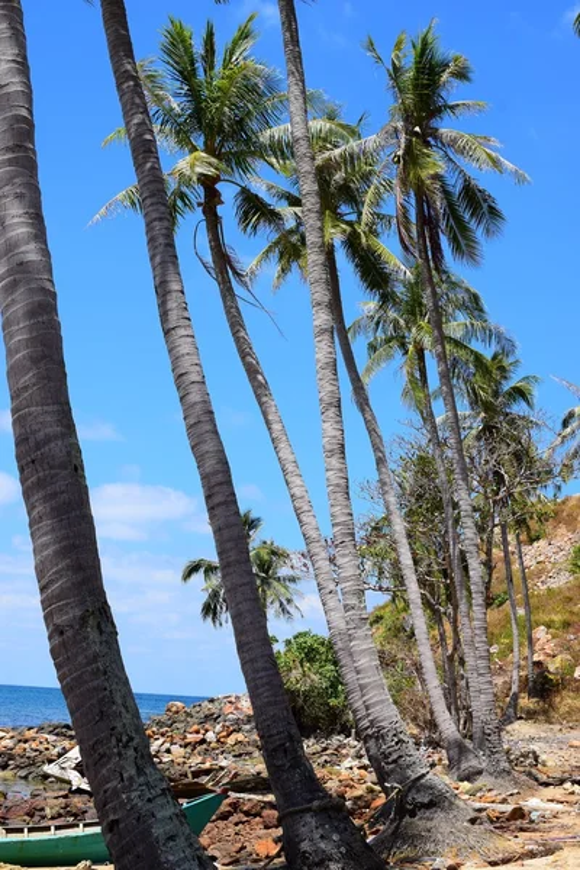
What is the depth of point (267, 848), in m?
11.320
